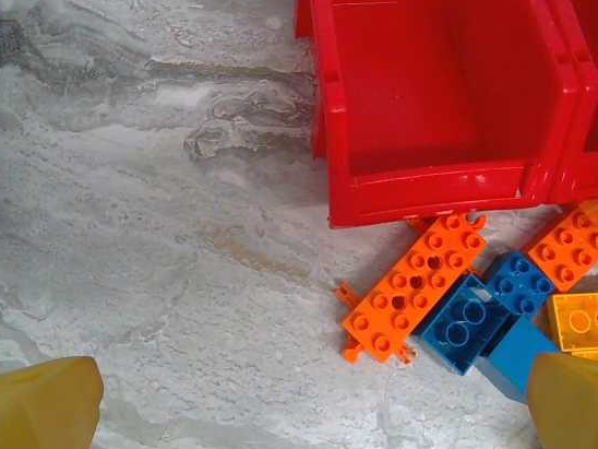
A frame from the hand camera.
How far off is the spot at column 298, row 361 from whoever took this picture? Use metres. Just the number. -> 0.248
dist the spot at column 158, row 427 to the spot at column 463, row 222? Use metres. Just the number. -> 0.209
What's the straight distance from the spot at column 259, row 83 over to the spot at column 519, row 312? Use metres. Just the number. -> 0.213
How far apart are the spot at column 527, row 435 and the spot at column 298, row 361 in real space, point to point? Use metres. Just the number. -> 0.142
does the camera sit more than 0.3 m from the spot at column 519, row 312
Answer yes or no. -> no
Given the spot at column 463, row 222 and the spot at column 440, row 14, return the one closer to the camera. -> spot at column 463, row 222
Give me the depth of the spot at column 527, row 435. Use metres. Just the number. -> 0.248
